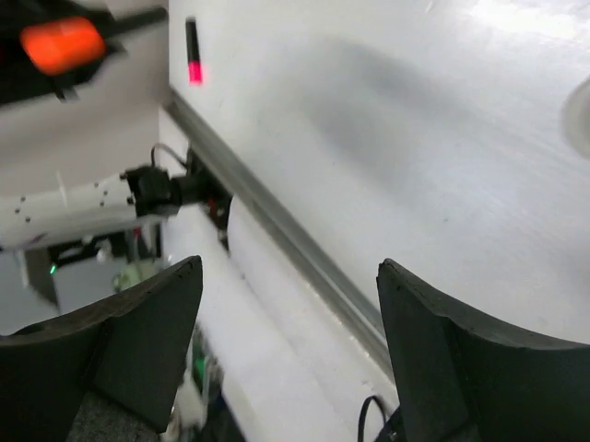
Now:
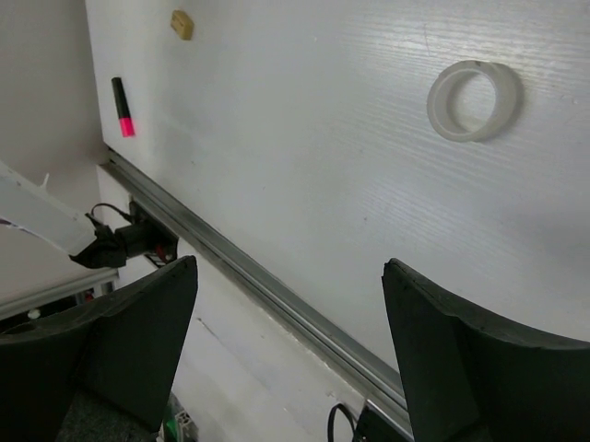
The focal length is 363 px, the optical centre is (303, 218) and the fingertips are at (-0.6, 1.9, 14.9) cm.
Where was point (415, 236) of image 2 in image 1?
[503, 251]
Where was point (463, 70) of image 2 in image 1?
out of view
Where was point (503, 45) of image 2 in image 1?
out of view
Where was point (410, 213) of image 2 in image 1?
[503, 225]
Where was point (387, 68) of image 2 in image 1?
[515, 55]
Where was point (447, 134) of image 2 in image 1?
[583, 149]
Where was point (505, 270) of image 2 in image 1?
out of view
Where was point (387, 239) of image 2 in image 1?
[468, 248]
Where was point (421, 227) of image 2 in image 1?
[513, 244]
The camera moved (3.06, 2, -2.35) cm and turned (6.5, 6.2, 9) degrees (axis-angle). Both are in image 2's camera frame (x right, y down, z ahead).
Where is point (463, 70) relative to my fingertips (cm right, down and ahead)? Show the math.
Same point in image 1: out of view, so can't triangulate
Depth by eye ≈ 22.7 cm
Right of the camera ≈ 10.1 cm
Down from the camera ≈ -9.4 cm
Offset = (right, down, depth) - fingertips = (10.1, -9.4, 22.7) - (-0.6, 1.9, 14.9) = (10.7, -11.3, 7.8) cm
Is that point where the fingertips would close? no
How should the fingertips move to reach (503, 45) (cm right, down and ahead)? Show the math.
Same point in image 1: out of view, so can't triangulate
Depth by eye ≈ 22.3 cm
Right of the camera ≈ 12.5 cm
Down from the camera ≈ -10.8 cm
Offset = (right, down, depth) - fingertips = (12.5, -10.8, 22.3) - (-0.6, 1.9, 14.9) = (13.1, -12.7, 7.4) cm
Is that point where the fingertips would close? no
